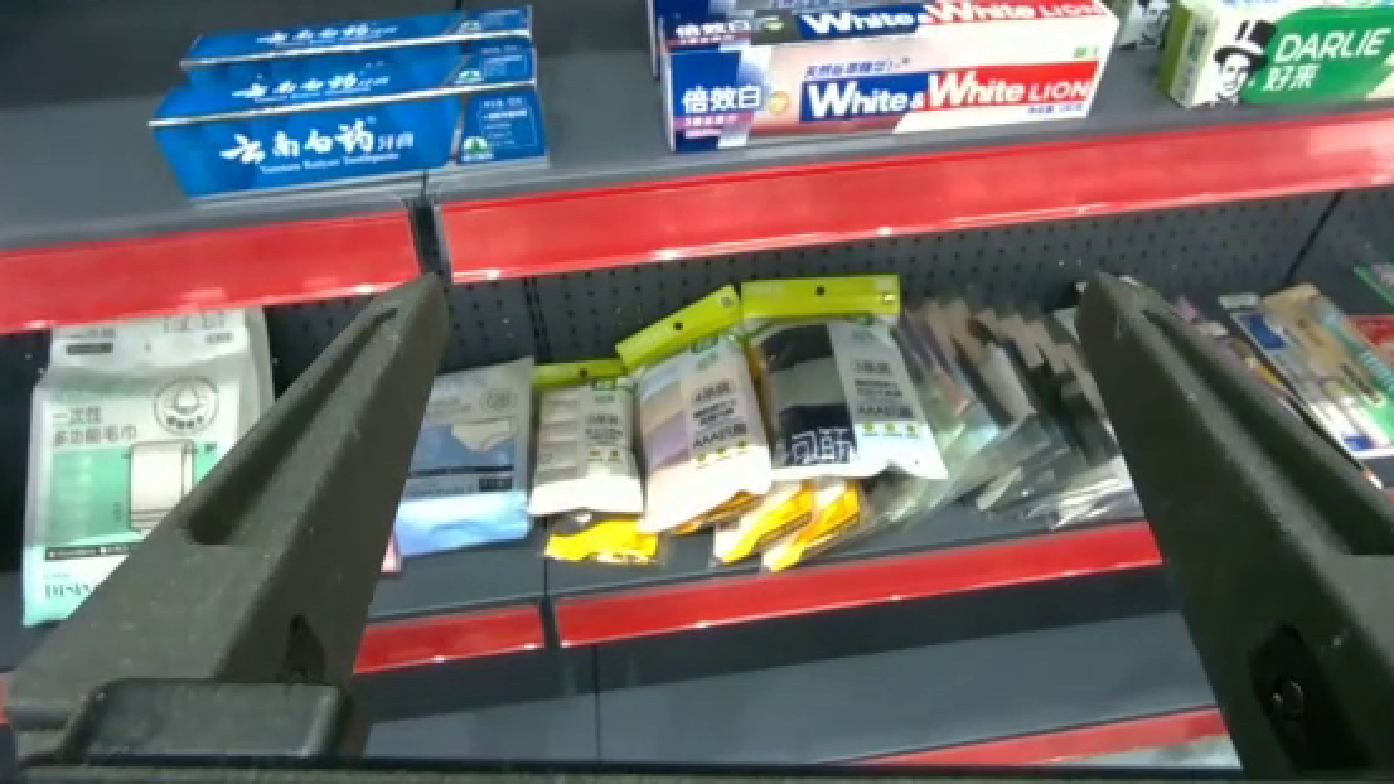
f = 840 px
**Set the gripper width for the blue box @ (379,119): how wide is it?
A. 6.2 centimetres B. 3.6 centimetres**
A

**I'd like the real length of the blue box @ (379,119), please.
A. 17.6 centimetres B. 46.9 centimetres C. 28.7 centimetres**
A

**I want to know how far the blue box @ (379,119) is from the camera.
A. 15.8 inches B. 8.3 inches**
A

